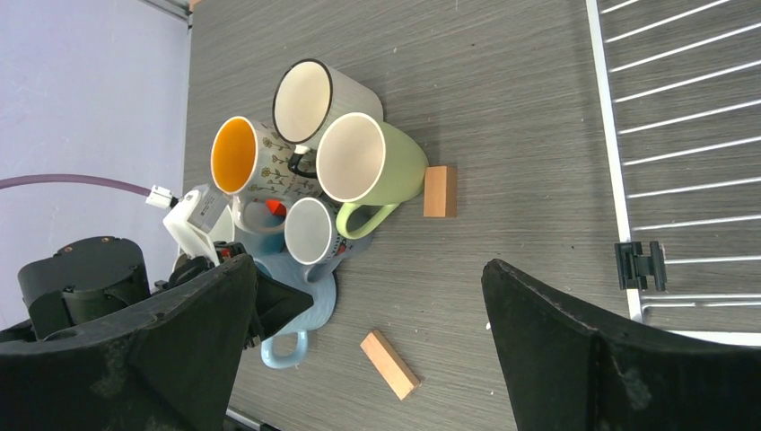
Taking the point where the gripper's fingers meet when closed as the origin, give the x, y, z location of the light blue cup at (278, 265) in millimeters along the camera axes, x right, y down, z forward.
(-105, 32, 282)
